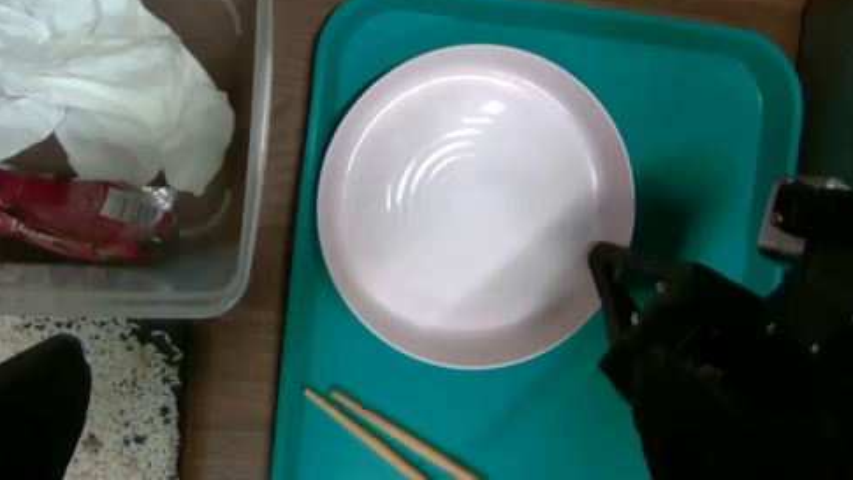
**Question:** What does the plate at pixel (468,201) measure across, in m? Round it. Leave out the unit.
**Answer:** 0.17

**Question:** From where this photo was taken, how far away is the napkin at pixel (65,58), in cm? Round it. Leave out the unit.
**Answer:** 29

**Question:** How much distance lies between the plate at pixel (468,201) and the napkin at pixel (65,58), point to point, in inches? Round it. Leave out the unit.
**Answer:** 9

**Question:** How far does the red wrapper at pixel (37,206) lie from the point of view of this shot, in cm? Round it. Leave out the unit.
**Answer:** 31

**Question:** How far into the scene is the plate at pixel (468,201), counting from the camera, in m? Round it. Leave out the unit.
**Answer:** 0.34

